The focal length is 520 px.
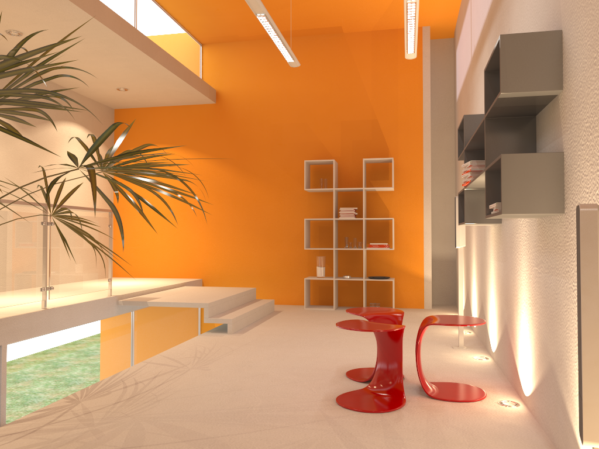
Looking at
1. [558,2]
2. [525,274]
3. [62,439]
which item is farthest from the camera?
[525,274]

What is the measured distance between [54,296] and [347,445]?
3.20 metres

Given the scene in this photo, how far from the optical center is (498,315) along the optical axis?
12.6ft

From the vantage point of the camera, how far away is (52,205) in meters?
4.52

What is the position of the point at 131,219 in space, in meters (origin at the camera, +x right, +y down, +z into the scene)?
(-2.56, -0.08, 7.92)

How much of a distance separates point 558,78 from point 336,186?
487 cm

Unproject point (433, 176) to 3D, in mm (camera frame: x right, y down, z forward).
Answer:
(1935, -690, 7509)

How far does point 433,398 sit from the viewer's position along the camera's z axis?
3066 millimetres

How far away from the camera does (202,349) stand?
174 inches

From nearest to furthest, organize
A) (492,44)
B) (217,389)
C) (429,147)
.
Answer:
(217,389)
(492,44)
(429,147)

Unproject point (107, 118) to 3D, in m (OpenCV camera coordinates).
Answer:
(-2.91, -1.61, 7.84)

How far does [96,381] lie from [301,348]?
218 cm

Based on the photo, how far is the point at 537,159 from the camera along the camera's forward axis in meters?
2.23

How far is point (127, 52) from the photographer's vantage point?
558cm

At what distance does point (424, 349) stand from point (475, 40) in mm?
2982

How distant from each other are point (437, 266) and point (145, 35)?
194 inches

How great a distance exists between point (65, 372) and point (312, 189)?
370cm

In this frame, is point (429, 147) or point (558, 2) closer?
point (558, 2)

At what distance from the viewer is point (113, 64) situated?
5.97 metres

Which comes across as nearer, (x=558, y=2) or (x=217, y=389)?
(x=558, y=2)

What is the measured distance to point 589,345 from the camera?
0.95 metres

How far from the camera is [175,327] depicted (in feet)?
22.6

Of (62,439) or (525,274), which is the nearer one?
(62,439)
